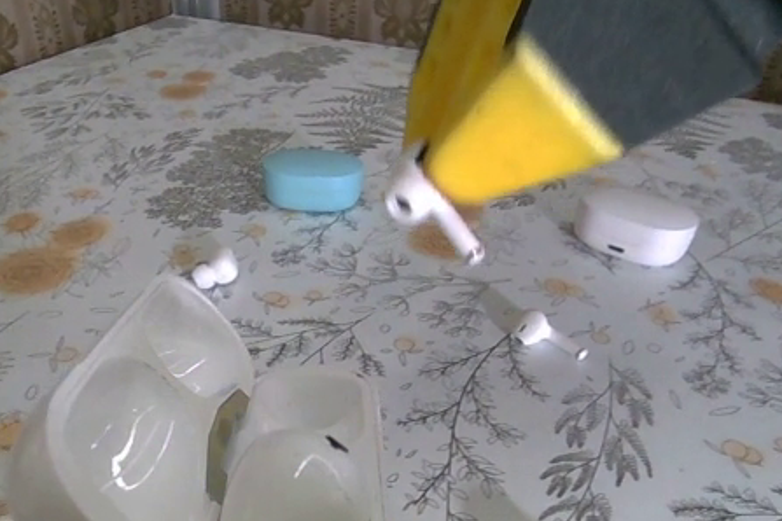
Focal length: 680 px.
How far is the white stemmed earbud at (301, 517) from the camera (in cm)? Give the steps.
True size ≈ 1.7 cm
Endpoints: (221, 517), (370, 517)
Size in pixels = 370 - 221 = 149 px
Distance from the camera = focal length · true size / size in pixels = 680 · 1.7 / 149 = 7.8 cm
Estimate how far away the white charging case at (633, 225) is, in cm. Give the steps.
True size ≈ 5.6 cm
Endpoints: (580, 209), (690, 243)
Size in pixels = √((690 - 580)² + (243 - 209)²) = 115 px
Distance from the camera = focal length · true size / size in pixels = 680 · 5.6 / 115 = 33.1 cm
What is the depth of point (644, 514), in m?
0.231
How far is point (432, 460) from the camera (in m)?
0.250
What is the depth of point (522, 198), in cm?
41.5
